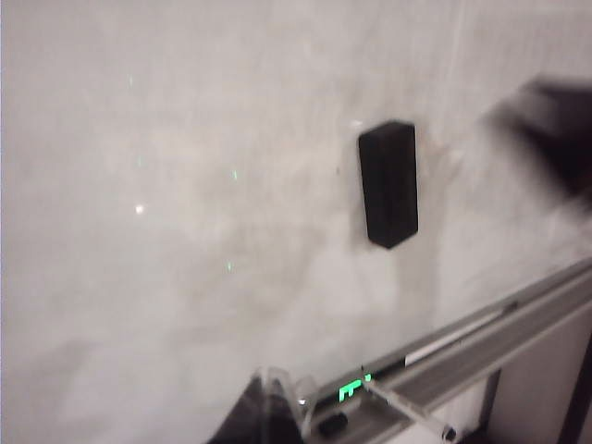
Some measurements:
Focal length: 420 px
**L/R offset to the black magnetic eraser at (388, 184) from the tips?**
9.0 centimeters to the right

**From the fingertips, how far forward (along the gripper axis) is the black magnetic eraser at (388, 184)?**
31.5 centimeters

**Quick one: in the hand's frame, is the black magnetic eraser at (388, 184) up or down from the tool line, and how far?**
8.7 centimeters down

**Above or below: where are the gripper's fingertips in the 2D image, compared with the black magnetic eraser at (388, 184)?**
below

